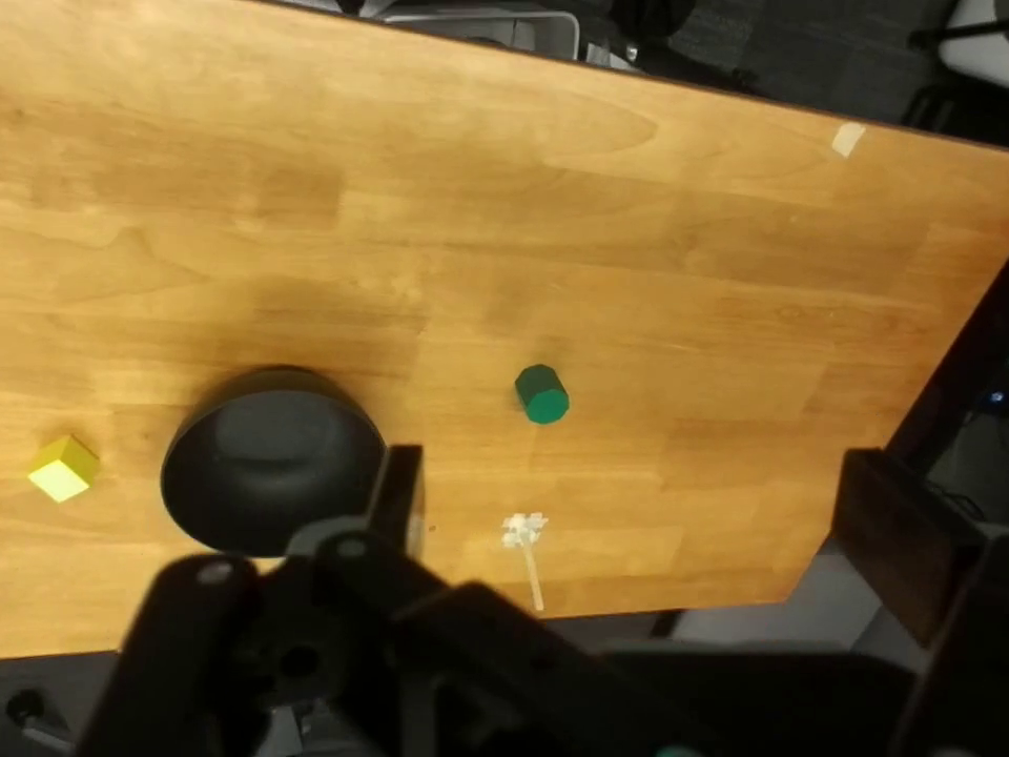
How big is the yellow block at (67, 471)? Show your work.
Real size ≈ 4.7 cm
Endpoints: (40, 450), (88, 488)
Size in the image = √((88 - 40)² + (488 - 450)²) = 61 px
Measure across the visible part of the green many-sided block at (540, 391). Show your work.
Real size ≈ 5.2 cm
Endpoints: (530, 366), (554, 421)
Size in the image = √((554 - 530)² + (421 - 366)²) = 60 px
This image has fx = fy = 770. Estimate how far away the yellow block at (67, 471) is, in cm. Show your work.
Distance = focal length × real size / size in the image = 770 × 4.7 / 61 = 59.3 cm
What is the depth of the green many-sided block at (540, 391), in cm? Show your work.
Distance = focal length × real size / size in the image = 770 × 5.2 / 60 = 66.7 cm
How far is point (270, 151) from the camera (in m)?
0.514
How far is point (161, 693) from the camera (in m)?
0.085
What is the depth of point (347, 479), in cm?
67.5
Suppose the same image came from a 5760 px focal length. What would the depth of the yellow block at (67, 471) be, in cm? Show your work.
Distance = focal length × real size / size in the image = 5760 × 4.7 / 61 = 443.8 cm
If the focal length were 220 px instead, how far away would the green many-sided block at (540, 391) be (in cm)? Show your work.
Distance = focal length × real size / size in the image = 220 × 5.2 / 60 = 19.1 cm
